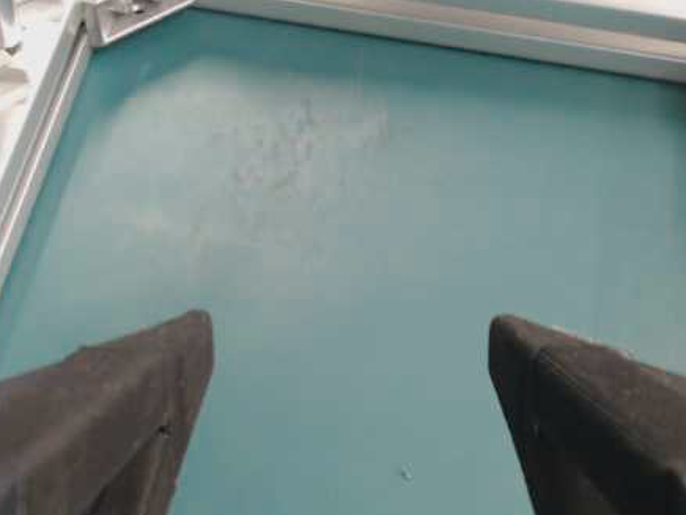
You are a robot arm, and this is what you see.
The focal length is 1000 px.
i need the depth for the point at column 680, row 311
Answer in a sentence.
It's 0.298 m away.
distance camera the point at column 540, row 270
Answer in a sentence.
I'd estimate 0.302 m.
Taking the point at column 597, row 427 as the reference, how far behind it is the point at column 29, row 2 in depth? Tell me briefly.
0.187 m.
